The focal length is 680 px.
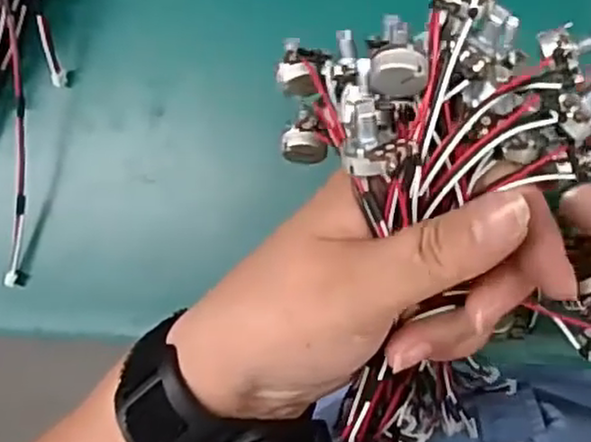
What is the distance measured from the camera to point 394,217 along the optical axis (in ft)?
0.684

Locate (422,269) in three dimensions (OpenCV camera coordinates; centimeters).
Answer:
(3.7, 1.4, 19.3)

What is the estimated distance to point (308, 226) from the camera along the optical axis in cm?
21.6

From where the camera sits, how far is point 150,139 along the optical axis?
0.374 meters

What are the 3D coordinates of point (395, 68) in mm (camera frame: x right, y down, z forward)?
(28, -43, 186)

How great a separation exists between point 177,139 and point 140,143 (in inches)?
0.77

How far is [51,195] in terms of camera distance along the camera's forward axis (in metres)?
0.398

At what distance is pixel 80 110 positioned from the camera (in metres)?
0.391

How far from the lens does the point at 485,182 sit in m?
0.202

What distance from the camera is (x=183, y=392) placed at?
23.8cm

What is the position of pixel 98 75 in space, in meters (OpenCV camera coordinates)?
(-0.103, -0.079, 0.385)

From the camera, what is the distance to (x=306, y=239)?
8.41 inches

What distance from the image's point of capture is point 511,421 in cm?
32.3
